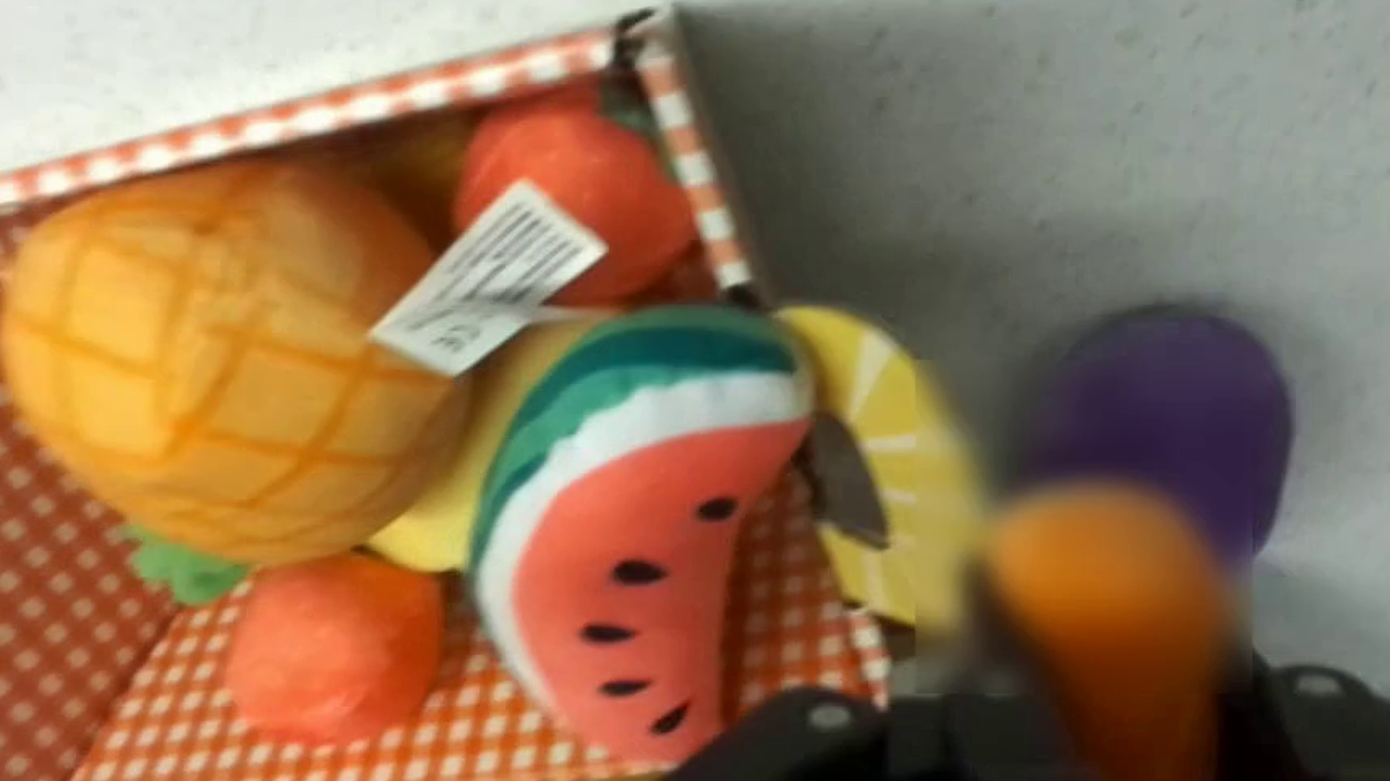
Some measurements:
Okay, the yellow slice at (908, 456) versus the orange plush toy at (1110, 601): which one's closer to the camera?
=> The orange plush toy
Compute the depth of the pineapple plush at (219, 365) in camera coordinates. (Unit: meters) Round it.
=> 0.21 m
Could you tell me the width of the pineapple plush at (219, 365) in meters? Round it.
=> 0.06 m
